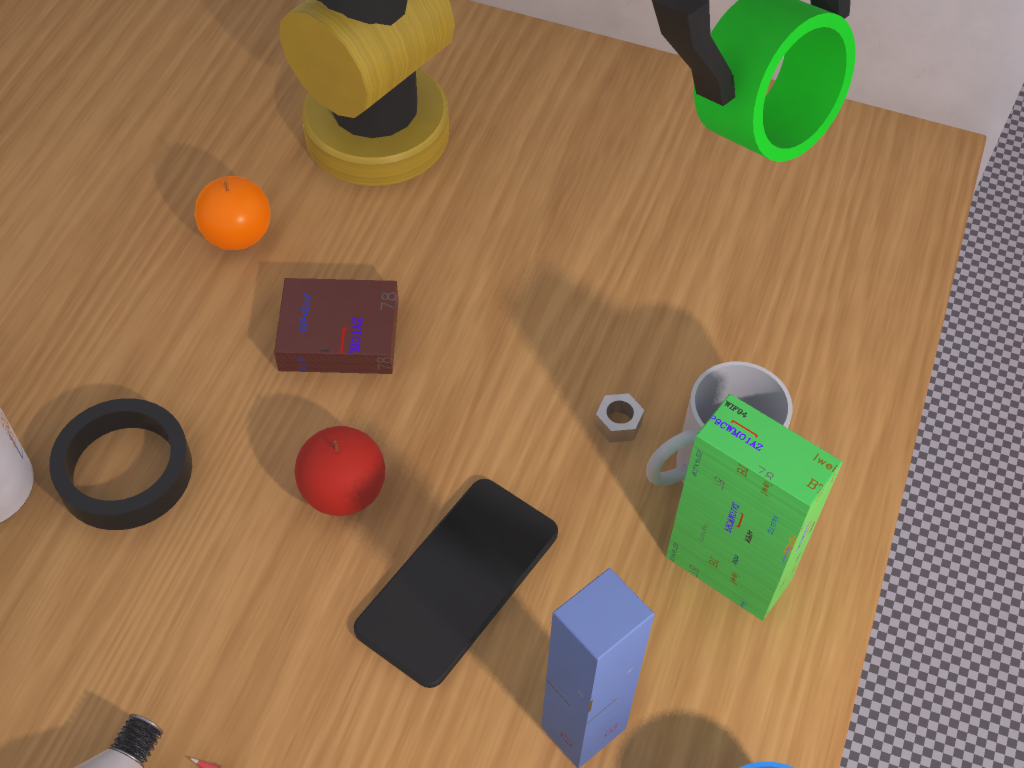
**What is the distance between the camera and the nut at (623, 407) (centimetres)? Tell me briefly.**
The nut at (623, 407) sits 104.4 cm from the camera.

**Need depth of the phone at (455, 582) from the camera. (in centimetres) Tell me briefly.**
From the viewpoint of this photo, the phone at (455, 582) is 96.0 cm away.

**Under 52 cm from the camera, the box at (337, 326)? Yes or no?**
no

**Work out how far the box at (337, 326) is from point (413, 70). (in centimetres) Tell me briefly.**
Measured point to point, the box at (337, 326) and point (413, 70) are 22.4 cm apart.

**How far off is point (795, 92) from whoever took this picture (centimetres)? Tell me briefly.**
The z-distance from the camera to point (795, 92) is 86.9 cm.

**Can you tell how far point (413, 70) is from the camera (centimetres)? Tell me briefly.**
From the viewpoint of this photo, point (413, 70) is 111.0 cm away.

